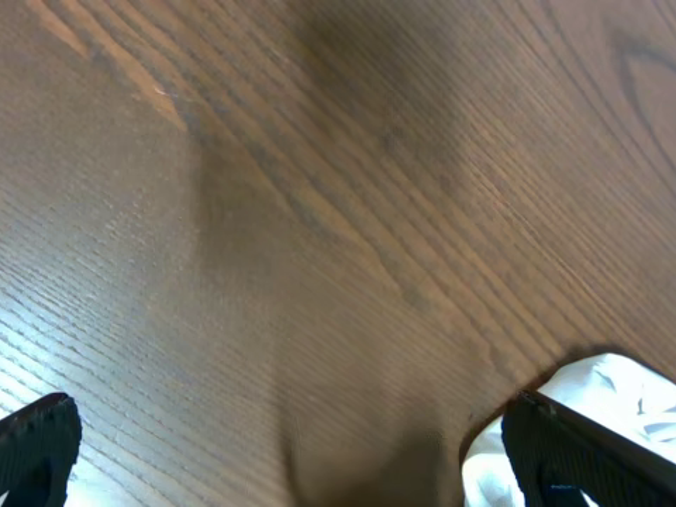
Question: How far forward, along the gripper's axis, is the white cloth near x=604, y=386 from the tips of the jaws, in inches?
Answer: Something like 6.3 in.

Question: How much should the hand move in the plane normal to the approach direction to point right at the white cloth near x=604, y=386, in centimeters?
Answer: Move the gripper 20.6 cm right and 13.7 cm down.

